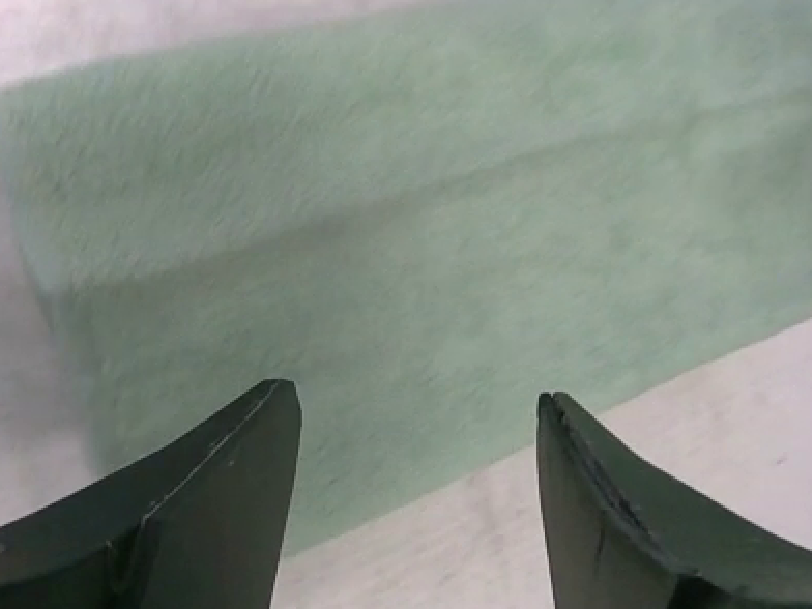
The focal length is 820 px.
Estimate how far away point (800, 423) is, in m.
0.344
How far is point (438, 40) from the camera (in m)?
0.225
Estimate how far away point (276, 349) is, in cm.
22.0
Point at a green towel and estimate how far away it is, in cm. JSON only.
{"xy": [448, 210], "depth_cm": 23.8}
